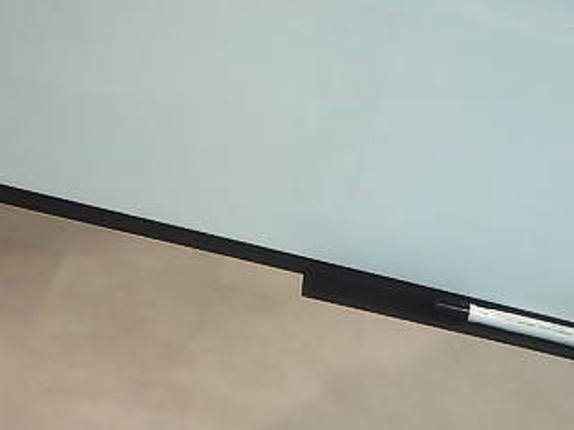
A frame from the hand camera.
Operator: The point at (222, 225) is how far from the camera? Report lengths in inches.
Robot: Depth: 25.7 in.
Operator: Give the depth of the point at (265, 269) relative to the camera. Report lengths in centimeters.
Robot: Approximately 181.6 cm.
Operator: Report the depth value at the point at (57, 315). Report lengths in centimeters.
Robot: Close to 156.8 cm.
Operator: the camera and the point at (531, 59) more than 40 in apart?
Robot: No.
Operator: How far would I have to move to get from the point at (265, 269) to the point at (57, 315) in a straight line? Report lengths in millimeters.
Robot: About 450 mm.
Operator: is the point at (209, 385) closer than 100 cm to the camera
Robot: No.
